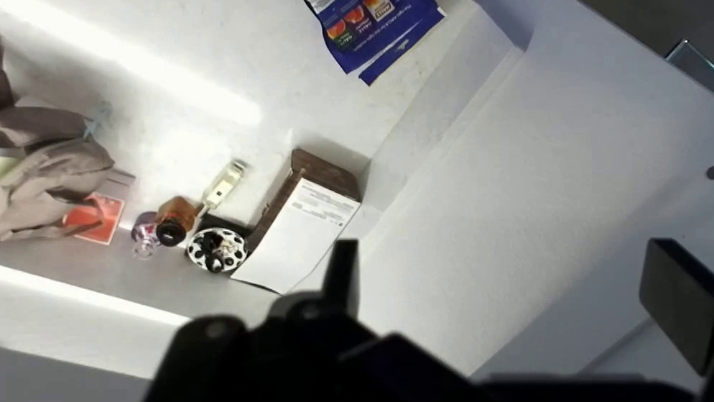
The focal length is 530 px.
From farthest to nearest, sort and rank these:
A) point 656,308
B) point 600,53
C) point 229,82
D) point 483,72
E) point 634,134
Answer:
point 229,82
point 483,72
point 600,53
point 634,134
point 656,308

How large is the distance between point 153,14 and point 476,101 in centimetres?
47.8

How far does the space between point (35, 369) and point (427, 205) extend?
0.512m

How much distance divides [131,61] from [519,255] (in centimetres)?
63.5

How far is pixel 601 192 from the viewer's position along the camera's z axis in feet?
1.578

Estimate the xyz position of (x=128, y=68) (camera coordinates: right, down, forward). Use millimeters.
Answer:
(-343, -200, 827)

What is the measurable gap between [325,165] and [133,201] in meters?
0.346

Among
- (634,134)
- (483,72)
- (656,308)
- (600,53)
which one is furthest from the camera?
(483,72)

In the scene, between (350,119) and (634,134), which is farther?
(350,119)

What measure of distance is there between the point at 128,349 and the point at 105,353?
0.034 meters

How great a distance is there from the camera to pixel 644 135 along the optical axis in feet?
1.496

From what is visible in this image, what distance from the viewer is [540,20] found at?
673 mm

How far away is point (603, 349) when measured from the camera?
42.5 cm

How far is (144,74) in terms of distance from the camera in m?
0.834

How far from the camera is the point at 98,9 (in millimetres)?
772

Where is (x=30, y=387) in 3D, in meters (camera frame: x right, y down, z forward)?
(-0.232, 0.133, 0.398)

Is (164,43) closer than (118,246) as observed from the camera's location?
Yes

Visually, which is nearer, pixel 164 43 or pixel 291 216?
pixel 164 43

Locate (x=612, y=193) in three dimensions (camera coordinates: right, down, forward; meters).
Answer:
(0.235, -0.007, 0.468)

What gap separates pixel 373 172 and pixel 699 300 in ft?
2.737

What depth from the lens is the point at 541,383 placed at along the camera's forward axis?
9.1cm

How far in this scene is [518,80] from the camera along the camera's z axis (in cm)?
67.2

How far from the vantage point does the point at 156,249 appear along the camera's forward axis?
0.994 m
